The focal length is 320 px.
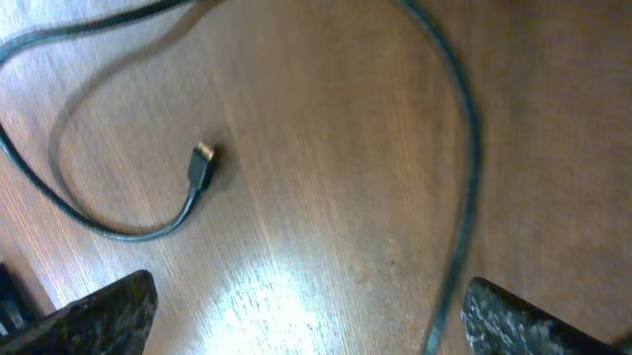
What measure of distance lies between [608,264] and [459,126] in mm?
112

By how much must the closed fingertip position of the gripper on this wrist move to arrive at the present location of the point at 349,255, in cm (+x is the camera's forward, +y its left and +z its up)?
(9.9, -2.1, -1.3)

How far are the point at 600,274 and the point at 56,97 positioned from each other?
32.9cm

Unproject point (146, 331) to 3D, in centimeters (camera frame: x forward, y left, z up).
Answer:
(9.0, 4.8, -4.3)

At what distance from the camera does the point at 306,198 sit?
7.35 inches

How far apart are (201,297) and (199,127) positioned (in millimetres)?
122

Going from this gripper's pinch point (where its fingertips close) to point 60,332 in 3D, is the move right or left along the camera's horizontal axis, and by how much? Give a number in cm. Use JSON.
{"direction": "left", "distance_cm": 4.7}

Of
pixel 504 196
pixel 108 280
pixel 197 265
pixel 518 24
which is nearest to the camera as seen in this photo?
pixel 518 24

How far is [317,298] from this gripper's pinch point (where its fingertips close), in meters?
0.122

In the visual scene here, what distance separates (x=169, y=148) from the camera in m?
0.191

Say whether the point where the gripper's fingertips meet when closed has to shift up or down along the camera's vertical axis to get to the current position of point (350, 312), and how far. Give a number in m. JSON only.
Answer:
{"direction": "down", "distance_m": 0.053}

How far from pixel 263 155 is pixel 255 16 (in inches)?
2.82

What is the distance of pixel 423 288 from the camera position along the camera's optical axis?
0.193 meters

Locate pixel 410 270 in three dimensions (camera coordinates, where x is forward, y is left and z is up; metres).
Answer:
(0.191, -0.056, -0.055)

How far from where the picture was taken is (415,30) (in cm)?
14.9

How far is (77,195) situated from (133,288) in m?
0.176

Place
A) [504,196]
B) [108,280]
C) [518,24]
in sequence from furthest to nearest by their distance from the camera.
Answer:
[108,280], [504,196], [518,24]

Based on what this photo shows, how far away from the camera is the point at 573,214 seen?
16.4cm

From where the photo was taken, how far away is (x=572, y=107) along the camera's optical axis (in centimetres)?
14.8

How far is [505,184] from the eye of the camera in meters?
0.165

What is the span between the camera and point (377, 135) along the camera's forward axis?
0.168 m

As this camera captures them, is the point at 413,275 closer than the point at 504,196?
No

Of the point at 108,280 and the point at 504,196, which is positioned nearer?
the point at 504,196

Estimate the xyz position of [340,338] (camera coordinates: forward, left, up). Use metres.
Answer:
(0.217, -0.016, -0.109)

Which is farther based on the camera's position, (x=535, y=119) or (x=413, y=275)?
(x=413, y=275)

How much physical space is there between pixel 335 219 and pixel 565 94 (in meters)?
0.129

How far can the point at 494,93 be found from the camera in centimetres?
15.2
